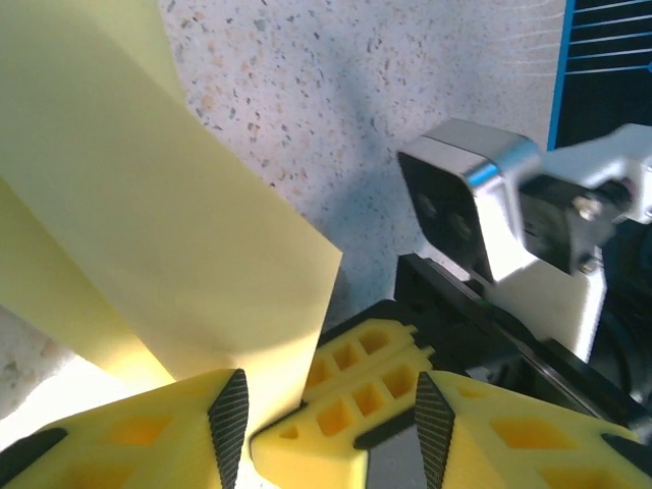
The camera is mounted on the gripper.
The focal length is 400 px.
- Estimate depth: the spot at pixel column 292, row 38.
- 13.6 cm
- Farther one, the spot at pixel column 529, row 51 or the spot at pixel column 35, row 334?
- the spot at pixel column 529, row 51
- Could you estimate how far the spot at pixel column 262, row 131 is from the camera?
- 13.3 cm
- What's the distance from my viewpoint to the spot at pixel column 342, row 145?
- 16.8 cm
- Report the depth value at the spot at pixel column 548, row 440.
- 6.5 cm
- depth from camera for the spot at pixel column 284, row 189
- 14.6 cm
